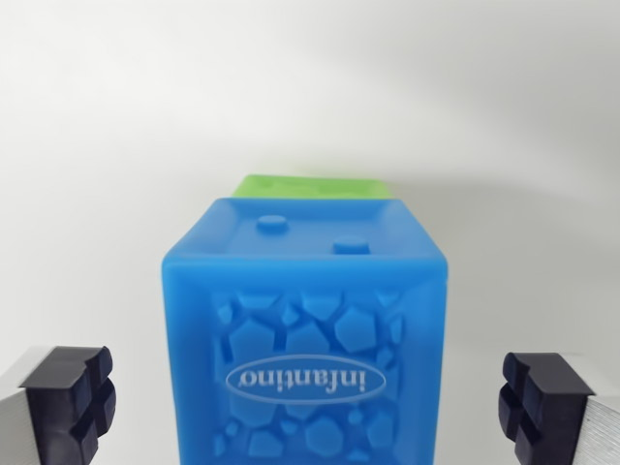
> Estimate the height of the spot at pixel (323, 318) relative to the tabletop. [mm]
about 102 mm
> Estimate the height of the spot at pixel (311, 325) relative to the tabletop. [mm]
about 101 mm
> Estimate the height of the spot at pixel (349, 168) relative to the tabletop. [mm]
about 0 mm
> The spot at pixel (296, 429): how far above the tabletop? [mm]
about 102 mm
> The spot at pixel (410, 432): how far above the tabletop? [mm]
about 102 mm
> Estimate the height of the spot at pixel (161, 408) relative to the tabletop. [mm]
about 0 mm
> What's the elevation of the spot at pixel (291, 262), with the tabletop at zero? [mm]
about 101 mm
